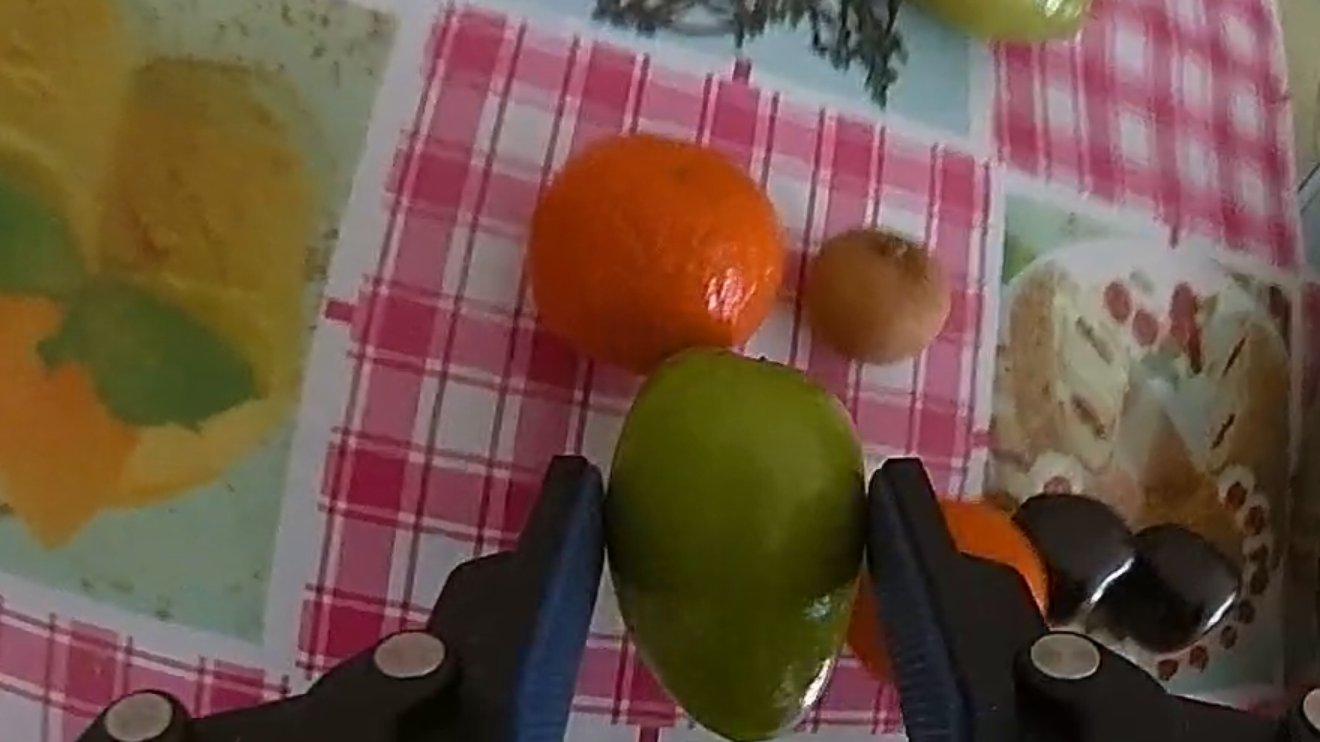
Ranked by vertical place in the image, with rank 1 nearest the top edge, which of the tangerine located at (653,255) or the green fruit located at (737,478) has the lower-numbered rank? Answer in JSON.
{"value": "the tangerine"}
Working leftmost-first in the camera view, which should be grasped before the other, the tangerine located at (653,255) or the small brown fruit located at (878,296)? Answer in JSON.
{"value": "the tangerine"}
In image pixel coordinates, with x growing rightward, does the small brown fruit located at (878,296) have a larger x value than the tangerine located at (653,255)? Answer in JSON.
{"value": "yes"}
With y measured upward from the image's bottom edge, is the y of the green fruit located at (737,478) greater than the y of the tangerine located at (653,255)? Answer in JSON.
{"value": "no"}
